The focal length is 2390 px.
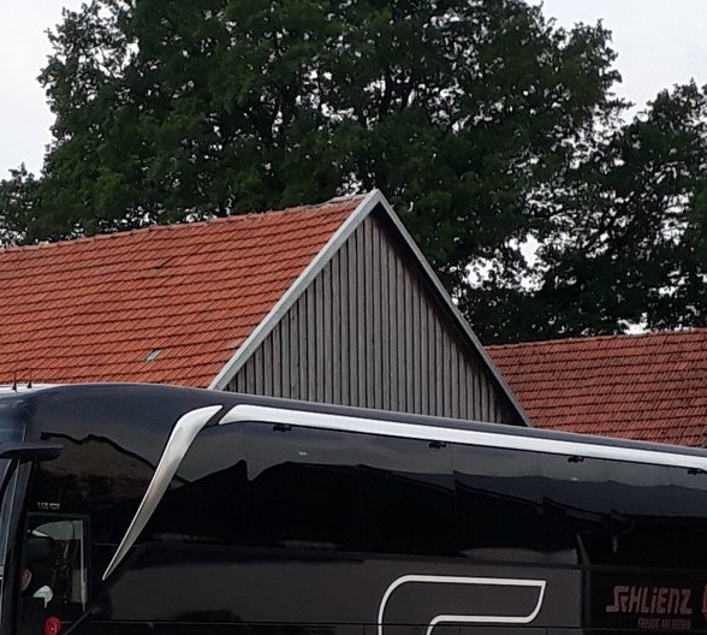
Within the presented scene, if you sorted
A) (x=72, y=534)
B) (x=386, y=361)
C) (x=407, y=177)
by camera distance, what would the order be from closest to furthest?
1. (x=72, y=534)
2. (x=386, y=361)
3. (x=407, y=177)

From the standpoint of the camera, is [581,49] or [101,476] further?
[581,49]

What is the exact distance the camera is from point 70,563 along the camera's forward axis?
1850cm

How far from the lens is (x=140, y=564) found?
749 inches

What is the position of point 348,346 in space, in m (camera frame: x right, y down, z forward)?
(-0.08, 0.42, 34.01)

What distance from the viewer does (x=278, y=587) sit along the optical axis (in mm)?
20479

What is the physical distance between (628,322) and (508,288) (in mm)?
4305

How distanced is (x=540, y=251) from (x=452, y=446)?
1587 inches

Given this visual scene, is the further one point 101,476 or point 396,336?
point 396,336

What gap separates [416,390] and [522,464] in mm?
12184

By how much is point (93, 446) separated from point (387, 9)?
40703 mm

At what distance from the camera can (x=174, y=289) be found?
111 ft

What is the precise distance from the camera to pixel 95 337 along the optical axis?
33.4 meters

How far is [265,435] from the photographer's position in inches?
803

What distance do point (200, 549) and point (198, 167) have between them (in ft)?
125

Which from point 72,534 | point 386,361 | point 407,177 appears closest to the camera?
point 72,534

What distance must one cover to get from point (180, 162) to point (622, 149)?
1277 cm

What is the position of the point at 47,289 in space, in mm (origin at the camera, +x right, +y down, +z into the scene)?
(-4602, -426, 35827)

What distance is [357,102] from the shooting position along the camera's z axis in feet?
190

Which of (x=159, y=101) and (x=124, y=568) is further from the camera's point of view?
(x=159, y=101)

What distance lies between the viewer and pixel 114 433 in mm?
19001

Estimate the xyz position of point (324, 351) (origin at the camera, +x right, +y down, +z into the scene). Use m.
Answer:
(-0.41, 0.48, 33.38)

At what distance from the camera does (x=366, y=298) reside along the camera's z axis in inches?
1356
